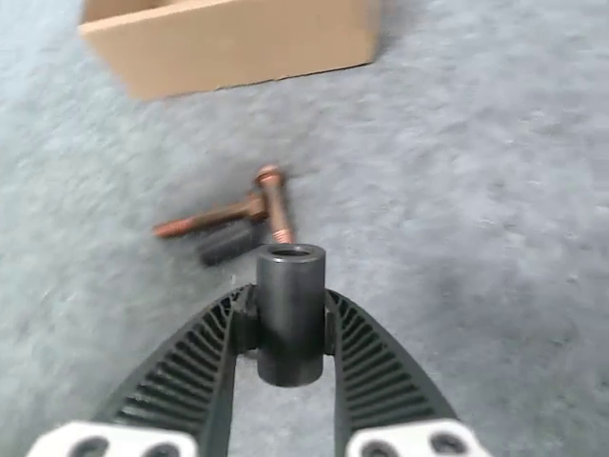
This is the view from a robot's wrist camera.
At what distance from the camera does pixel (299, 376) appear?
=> 12.4 centimetres.
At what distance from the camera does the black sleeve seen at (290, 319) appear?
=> 11.9 centimetres.
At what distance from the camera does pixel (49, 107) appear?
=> 35.6 centimetres.
